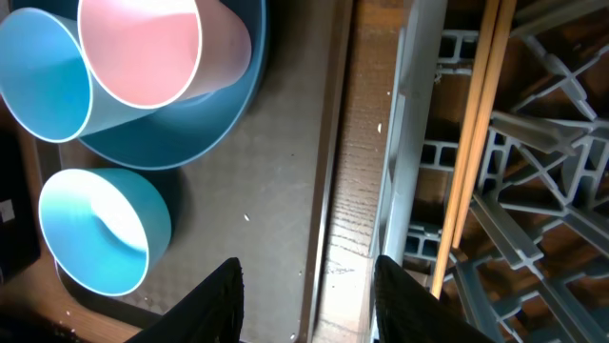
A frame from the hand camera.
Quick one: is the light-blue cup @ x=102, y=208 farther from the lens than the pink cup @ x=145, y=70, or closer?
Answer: farther
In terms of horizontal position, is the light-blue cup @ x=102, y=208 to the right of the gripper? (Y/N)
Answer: N
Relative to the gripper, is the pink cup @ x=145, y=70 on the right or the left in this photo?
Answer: left
